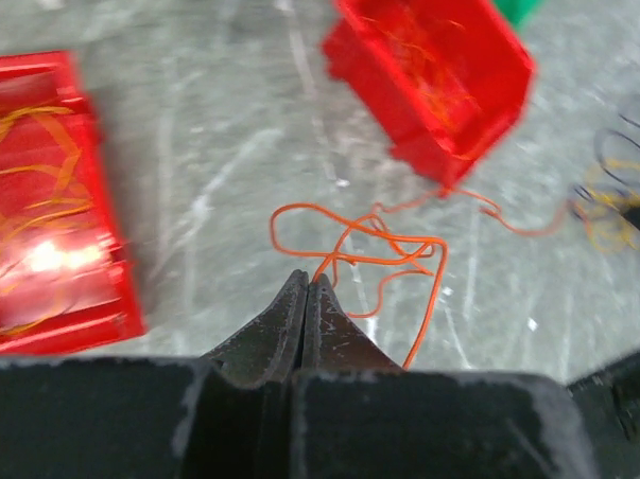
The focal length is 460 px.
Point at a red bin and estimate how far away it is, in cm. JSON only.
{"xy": [424, 50], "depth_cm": 43.0}
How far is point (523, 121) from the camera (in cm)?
47.2
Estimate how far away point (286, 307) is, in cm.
10.9
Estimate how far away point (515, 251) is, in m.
0.460
